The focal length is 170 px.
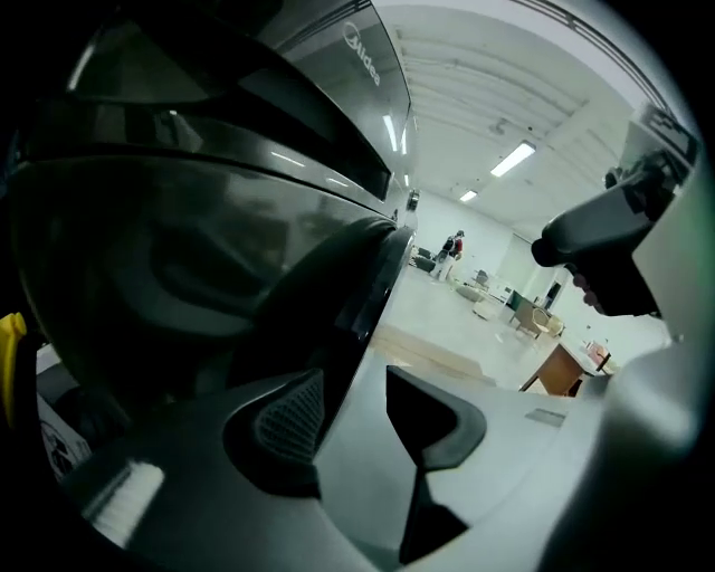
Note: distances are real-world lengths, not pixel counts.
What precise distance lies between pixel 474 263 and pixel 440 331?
4.528 meters

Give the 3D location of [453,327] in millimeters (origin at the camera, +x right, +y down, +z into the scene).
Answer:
(1326, 584, 2126)

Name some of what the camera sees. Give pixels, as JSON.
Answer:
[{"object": "dark glass door", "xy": [223, 257]}]

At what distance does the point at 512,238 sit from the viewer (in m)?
4.303

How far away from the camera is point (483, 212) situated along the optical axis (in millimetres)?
4565

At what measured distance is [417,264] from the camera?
5399 mm

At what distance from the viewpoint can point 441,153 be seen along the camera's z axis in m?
2.717

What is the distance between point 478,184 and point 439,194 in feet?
5.895

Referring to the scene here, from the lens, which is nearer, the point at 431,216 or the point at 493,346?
the point at 493,346

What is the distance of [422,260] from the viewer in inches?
208.26

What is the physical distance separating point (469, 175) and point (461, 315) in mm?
3142

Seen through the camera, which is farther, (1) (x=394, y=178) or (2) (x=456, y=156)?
(2) (x=456, y=156)

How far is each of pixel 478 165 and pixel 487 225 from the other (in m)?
2.893

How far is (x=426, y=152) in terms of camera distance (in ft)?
9.611

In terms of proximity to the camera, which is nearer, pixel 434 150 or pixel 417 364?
pixel 417 364

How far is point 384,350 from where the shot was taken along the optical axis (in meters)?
1.166

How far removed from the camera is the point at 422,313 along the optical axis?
228.9cm

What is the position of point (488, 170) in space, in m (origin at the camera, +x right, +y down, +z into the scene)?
(2.586, -2.283, 2.434)
